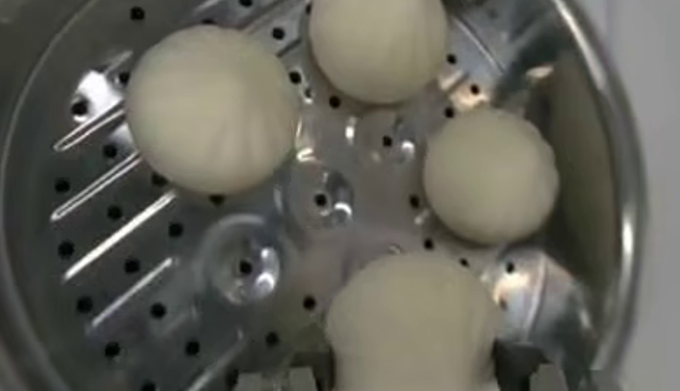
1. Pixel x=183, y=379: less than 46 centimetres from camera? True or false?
True
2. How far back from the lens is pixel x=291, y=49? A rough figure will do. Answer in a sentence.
Pixel x=291, y=49 appears at a camera distance of 31 centimetres.
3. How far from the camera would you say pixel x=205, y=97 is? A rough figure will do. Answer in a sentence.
The image puts pixel x=205, y=97 at a depth of 25 centimetres.
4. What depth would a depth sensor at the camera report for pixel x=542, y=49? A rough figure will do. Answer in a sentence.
Measured from the camera, pixel x=542, y=49 is 32 centimetres away.
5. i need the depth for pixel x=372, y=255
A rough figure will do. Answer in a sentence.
Measured from the camera, pixel x=372, y=255 is 30 centimetres away.
